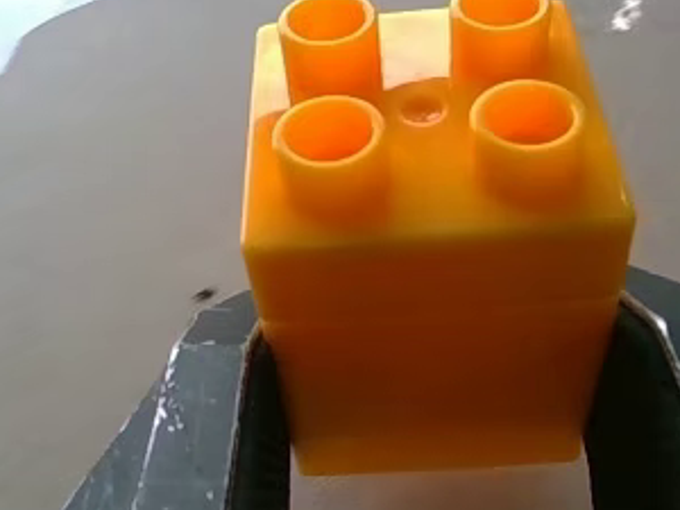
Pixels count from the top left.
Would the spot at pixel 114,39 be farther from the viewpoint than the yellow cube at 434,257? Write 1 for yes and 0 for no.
1

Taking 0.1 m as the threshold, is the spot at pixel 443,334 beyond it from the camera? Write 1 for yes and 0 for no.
0

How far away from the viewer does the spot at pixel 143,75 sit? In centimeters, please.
17.6 cm

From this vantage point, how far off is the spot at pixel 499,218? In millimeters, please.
74 mm

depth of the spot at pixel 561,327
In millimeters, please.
80 mm

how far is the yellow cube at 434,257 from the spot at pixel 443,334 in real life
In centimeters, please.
0.9 cm

